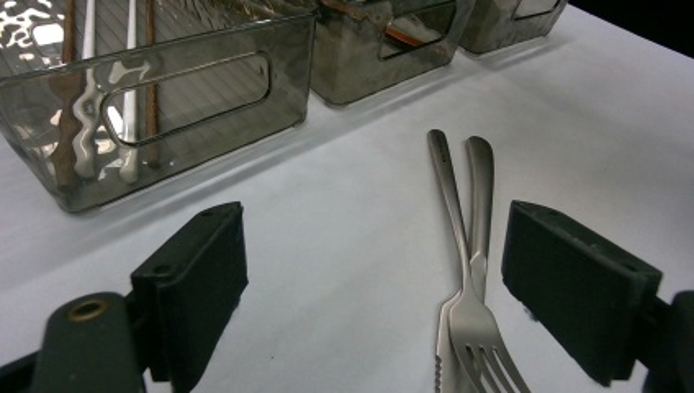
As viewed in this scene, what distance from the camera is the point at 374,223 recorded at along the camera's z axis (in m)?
0.20

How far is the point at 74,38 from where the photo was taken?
0.869ft

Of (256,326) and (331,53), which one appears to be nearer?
(256,326)

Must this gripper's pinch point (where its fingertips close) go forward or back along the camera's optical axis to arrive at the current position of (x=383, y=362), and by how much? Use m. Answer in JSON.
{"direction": "forward", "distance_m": 0.041}

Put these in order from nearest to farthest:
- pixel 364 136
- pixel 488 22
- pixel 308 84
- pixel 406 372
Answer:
pixel 406 372 < pixel 308 84 < pixel 364 136 < pixel 488 22

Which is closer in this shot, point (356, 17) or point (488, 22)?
point (356, 17)

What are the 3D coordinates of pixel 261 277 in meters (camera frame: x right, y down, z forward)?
(-0.041, 0.039, 0.171)

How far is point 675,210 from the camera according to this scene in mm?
250

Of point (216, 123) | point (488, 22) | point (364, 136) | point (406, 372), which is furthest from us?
point (488, 22)

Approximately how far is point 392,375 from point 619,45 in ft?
1.65

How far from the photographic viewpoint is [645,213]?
24.2 centimetres

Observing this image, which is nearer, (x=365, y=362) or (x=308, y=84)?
(x=365, y=362)

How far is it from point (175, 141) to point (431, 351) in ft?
0.53

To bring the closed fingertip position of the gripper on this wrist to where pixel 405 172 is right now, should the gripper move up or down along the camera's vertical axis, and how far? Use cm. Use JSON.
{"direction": "up", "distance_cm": 2.3}

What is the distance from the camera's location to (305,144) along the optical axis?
234 millimetres

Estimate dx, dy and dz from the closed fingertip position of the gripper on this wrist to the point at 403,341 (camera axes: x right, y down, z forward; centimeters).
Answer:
(1.6, 5.8, 4.8)

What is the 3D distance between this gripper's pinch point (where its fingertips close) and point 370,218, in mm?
90

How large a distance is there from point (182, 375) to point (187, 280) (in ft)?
0.06

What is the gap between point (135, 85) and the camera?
151 mm

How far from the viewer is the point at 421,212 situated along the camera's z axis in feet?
0.70

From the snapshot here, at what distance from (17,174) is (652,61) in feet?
1.98

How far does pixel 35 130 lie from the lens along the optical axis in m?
0.14

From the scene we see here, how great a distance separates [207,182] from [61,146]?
0.226 feet

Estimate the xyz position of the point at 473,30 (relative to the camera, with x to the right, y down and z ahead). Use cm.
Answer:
(12.1, -15.8, 33.5)

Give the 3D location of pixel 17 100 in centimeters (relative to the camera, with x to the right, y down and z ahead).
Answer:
(-11.8, -3.5, 12.7)

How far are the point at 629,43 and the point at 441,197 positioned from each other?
1.372ft

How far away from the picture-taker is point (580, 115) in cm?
31.4
